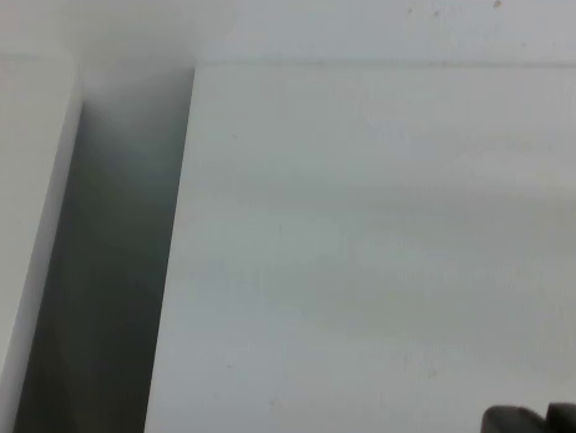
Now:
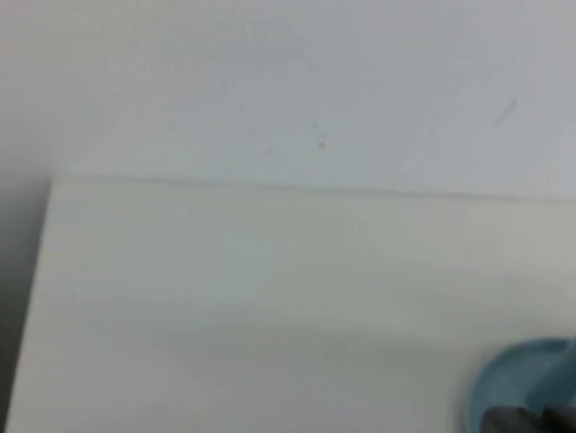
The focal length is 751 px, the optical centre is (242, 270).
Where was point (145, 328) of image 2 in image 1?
[307, 189]
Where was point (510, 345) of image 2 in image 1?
out of view
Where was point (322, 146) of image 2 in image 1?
[499, 4]
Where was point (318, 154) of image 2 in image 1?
[494, 14]
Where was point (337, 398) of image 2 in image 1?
[547, 250]
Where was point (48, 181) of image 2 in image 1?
[191, 69]
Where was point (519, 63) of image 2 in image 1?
out of view
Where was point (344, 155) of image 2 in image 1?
[526, 14]
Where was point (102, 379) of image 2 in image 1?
[264, 233]
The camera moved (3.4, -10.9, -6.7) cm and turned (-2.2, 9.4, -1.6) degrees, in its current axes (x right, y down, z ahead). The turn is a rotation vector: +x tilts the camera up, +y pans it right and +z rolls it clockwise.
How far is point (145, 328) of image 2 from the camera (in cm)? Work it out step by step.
In image 1: (307, 189)
Lens distortion: small
Corrected for the turn = (307, 189) rotated by (2.2, -9.4, 1.6) degrees = (186, 160)
Disparity in y = 160 − 328 = -168 px
Pixels from centre = 160 − 270 = -110 px
Depth = (focal length × move down − pixels from centre × move ahead) / disparity = (751 × (-10.9) − (-110) × (-6.7)) / (-168) = (-8185.9 − 737) / (-168) = -8922.9 / (-168) = 53.1 cm
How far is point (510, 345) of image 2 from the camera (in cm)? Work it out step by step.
In image 1: out of view, so can't triangulate
Depth by eye ≈ 55.9 cm
